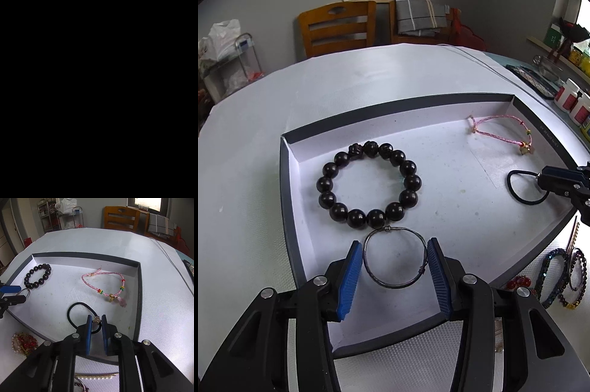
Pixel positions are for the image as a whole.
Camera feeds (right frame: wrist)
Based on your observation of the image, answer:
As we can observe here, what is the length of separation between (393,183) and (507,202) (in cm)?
11.2

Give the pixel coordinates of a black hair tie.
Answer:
(516, 187)

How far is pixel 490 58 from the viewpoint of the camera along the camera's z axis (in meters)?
0.386

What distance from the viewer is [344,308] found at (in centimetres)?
6.9

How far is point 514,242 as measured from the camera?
0.137 m

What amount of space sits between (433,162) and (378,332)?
0.501ft

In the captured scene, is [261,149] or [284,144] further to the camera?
[261,149]

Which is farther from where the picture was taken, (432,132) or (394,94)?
(394,94)

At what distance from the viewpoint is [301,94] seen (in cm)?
24.1

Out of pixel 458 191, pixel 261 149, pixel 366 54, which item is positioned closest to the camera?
pixel 458 191

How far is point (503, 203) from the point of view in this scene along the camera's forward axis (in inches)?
6.10

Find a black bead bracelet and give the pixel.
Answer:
(369, 184)

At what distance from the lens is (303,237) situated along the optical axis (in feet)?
0.396

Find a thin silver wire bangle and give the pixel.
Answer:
(396,285)

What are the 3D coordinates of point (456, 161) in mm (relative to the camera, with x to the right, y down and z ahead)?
(62, -35, 176)

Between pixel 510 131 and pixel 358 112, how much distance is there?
0.203 metres

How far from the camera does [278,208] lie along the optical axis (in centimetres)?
14.8

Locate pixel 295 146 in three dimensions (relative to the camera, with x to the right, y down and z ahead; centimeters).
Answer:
(-9.1, -4.6, 15.1)

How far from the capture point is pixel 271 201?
5.96 inches

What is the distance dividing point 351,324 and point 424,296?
0.057m
